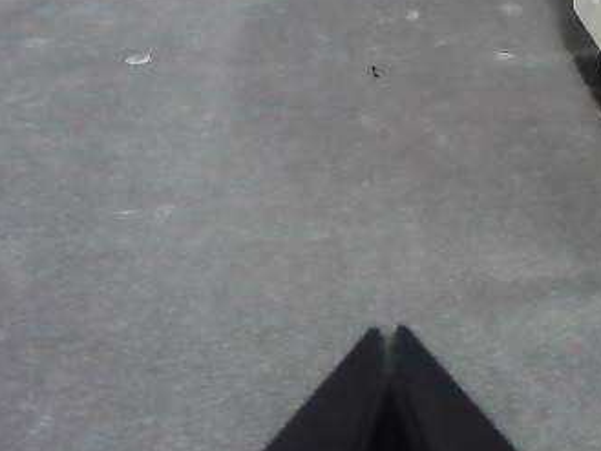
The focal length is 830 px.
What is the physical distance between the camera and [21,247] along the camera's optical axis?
0.363 m

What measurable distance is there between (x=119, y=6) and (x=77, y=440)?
1.228ft

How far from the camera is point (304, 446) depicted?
0.091 m

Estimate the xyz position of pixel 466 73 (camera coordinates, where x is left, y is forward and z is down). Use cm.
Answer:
(-9.3, 45.7, -8.5)

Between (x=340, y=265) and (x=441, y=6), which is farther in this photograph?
(x=441, y=6)

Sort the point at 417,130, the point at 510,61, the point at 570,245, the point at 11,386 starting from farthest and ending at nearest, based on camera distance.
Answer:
1. the point at 510,61
2. the point at 417,130
3. the point at 570,245
4. the point at 11,386

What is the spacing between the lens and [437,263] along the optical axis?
327 mm

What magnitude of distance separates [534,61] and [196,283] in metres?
0.247

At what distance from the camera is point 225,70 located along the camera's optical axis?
486 mm

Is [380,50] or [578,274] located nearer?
[578,274]

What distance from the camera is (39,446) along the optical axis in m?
0.278

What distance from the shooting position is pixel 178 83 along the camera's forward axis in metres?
0.475

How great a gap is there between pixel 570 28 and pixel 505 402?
0.994ft

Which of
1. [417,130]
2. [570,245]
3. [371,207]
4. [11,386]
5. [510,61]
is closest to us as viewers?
[11,386]

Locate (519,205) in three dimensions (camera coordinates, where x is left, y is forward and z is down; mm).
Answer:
(-95, 353, -8)

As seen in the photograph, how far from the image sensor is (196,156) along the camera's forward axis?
1.345 feet

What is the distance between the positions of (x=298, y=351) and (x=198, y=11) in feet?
1.085

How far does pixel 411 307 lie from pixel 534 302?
0.149 ft

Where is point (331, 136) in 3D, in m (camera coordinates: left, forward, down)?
(-0.015, 0.415, -0.045)

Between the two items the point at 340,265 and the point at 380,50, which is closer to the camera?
the point at 340,265

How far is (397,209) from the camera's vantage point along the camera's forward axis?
0.359 meters

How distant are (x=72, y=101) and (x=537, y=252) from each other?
0.897 ft

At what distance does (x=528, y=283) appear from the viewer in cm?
31.3
